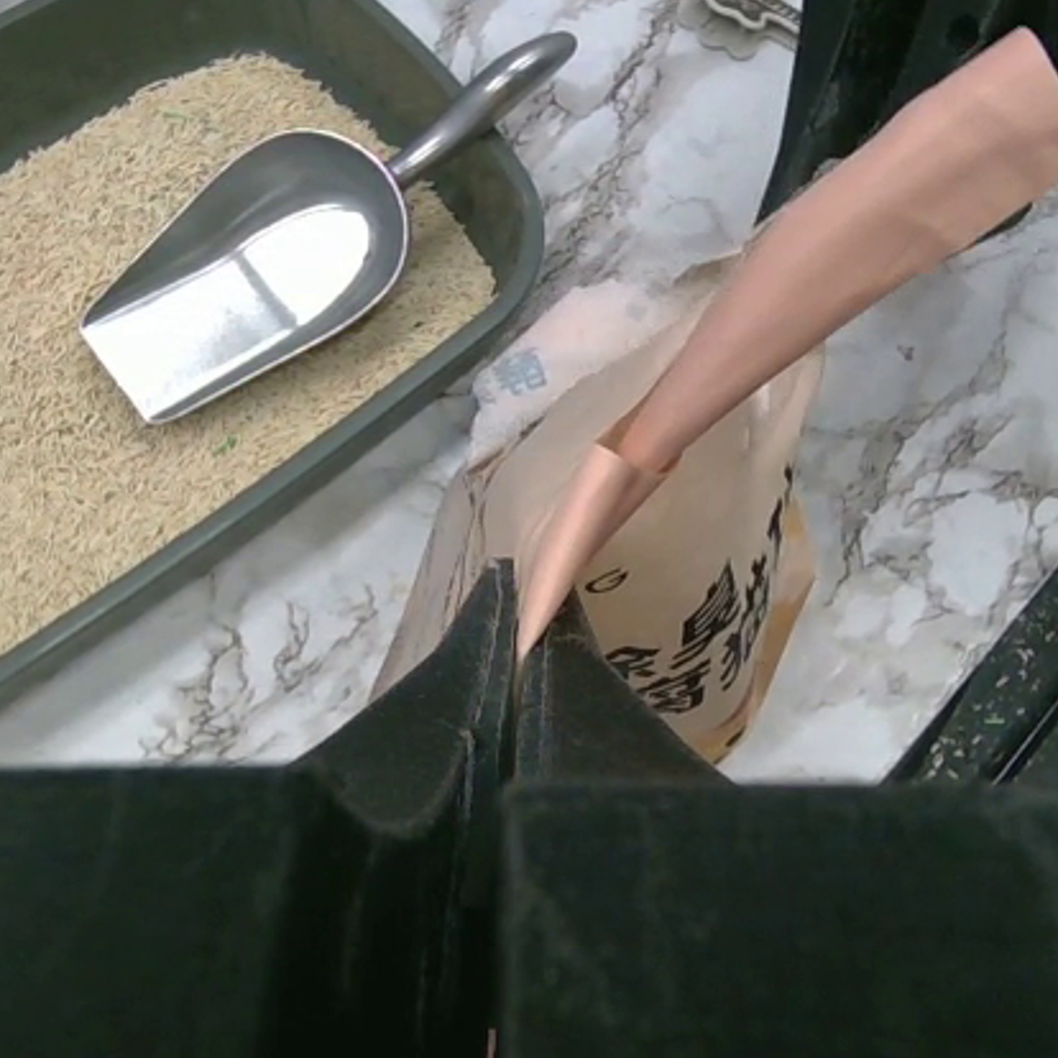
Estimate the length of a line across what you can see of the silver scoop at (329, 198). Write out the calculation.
Real size: about 7.5 cm
Edges: (269, 138), (401, 270)
Apparent size = sqrt((401 - 269)^2 + (270 - 138)^2) = 187 px
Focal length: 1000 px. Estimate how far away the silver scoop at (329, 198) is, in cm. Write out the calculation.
Distance = focal length * real size / apparent size = 1000 * 7.5 / 187 = 40.1 cm
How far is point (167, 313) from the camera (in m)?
0.407
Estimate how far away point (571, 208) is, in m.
0.478
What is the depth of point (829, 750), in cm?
39.3
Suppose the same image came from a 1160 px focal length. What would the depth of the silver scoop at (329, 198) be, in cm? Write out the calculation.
Distance = focal length * real size / apparent size = 1160 * 7.5 / 187 = 46.5 cm
